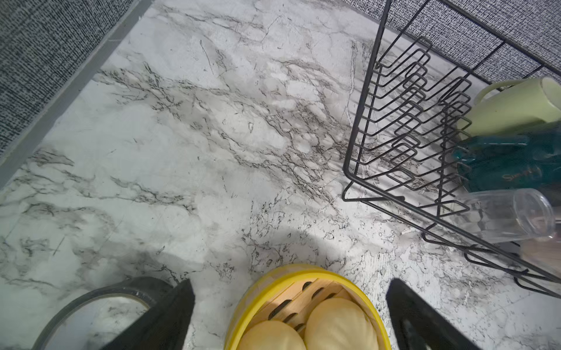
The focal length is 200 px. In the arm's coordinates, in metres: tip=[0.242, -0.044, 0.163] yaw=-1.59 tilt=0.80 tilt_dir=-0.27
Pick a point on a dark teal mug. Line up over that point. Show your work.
Dark teal mug: at (510, 163)
Where the gripper would land: (253, 264)
Offset right in the image ≈ 0.336 m
Offset up in the image ≈ 0.120 m
Image right, in the arm's axes = (cos(yaw), sin(yaw)) = (cos(-1.59), sin(-1.59)) = (-0.019, -1.000)
Image up, in the arm's axes = (-sin(yaw), cos(yaw)) = (1.000, -0.019)
Move = offset right × image right + offset up × image up = 0.336 × (-0.019, -1.000) + 0.120 × (1.000, -0.019) = (0.114, -0.338) m
New position = tip + move = (0.242, -0.044) + (0.114, -0.338) = (0.356, -0.382) m
Length of the move = √(0.114² + (-0.338)²) = 0.357 m
Lined up before moving (within 0.02 m)? 0.357 ≥ 0.02, so no
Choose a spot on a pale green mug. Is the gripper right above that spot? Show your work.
Pale green mug: at (513, 108)
Where the gripper would land: (253, 264)
Offset right in the image ≈ 0.361 m
Offset up in the image ≈ 0.201 m
Image right, in the arm's axes = (cos(yaw), sin(yaw)) = (cos(-1.59), sin(-1.59)) = (-0.019, -1.000)
Image up, in the arm's axes = (-sin(yaw), cos(yaw)) = (1.000, -0.019)
Move = offset right × image right + offset up × image up = 0.361 × (-0.019, -1.000) + 0.201 × (1.000, -0.019) = (0.194, -0.365) m
New position = tip + move = (0.242, -0.044) + (0.194, -0.365) = (0.436, -0.409) m
Length of the move = √(0.194² + (-0.365)²) = 0.413 m
Lined up (within 0.02 m)? 0.413 ≥ 0.02, so no
